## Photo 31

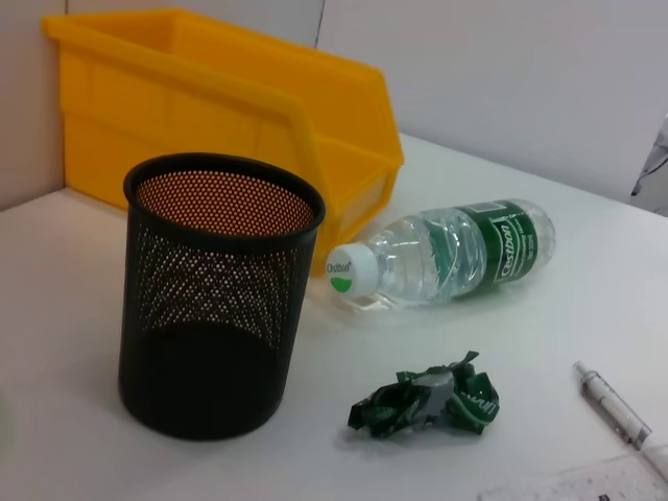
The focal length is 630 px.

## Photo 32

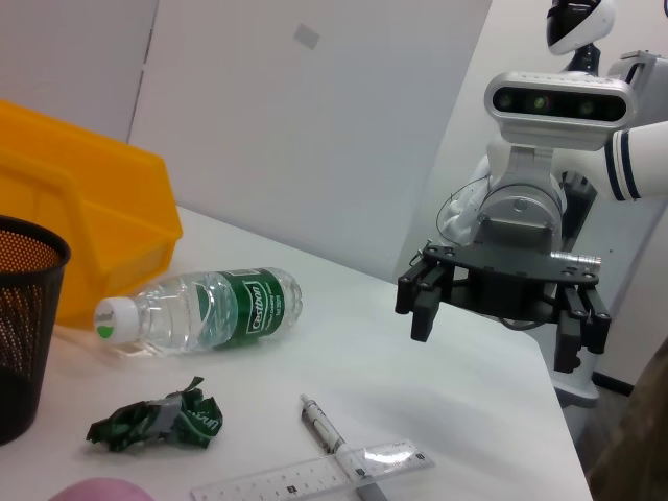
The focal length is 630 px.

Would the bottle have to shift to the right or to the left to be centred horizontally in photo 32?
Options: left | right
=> right
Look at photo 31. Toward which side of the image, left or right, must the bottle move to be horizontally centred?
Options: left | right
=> left
